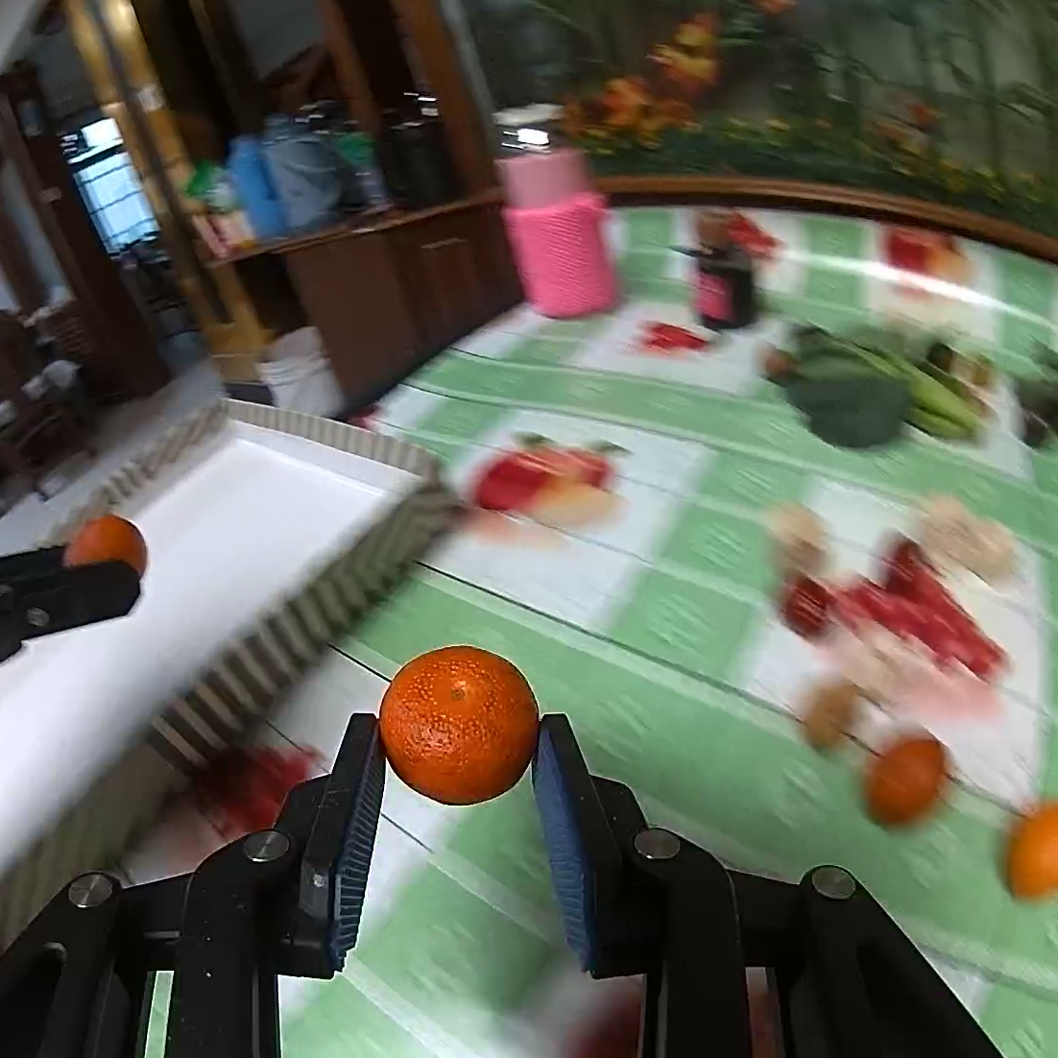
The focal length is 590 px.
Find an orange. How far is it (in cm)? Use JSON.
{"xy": [455, 713], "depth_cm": 11.1}
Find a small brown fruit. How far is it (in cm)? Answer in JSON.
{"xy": [829, 717], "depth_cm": 15.9}
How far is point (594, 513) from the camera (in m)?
0.28
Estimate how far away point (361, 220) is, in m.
1.33
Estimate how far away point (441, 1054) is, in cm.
13.5
